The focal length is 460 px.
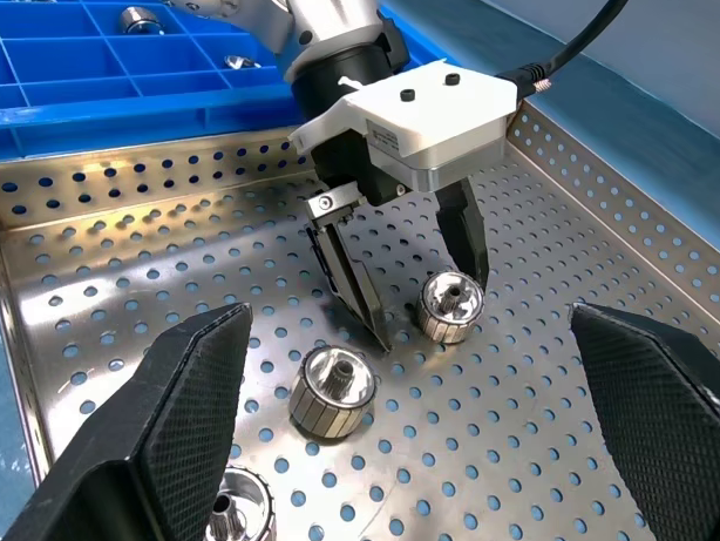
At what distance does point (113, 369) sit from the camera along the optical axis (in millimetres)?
192

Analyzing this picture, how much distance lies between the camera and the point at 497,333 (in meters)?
0.26

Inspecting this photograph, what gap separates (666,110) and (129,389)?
0.69 m

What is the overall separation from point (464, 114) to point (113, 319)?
17.3 centimetres

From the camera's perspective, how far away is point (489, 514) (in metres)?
0.19

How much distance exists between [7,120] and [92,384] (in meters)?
0.12

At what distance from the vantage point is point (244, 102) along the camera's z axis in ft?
0.85

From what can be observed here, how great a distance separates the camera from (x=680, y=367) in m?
0.07

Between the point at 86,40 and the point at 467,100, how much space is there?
27.2cm

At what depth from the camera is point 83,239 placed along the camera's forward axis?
230 millimetres

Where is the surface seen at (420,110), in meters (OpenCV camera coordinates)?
(0.020, -0.054, 0.155)

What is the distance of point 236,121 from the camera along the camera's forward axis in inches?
10.41

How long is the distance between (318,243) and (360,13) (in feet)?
0.33

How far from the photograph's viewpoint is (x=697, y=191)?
0.44m

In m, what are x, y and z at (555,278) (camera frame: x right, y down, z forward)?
(0.130, 0.006, 0.307)

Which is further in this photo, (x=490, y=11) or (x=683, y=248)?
(x=490, y=11)

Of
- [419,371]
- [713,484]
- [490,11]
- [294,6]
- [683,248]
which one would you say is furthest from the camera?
[490,11]

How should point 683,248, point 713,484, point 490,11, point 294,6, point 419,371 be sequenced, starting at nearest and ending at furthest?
point 713,484 < point 294,6 < point 419,371 < point 683,248 < point 490,11

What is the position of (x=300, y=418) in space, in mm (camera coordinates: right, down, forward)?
(-24, 61, 188)

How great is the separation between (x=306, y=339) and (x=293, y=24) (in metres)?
0.14

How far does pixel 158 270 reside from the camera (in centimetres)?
23.0

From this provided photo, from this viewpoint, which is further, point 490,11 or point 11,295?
point 490,11

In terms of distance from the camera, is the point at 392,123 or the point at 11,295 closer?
the point at 392,123
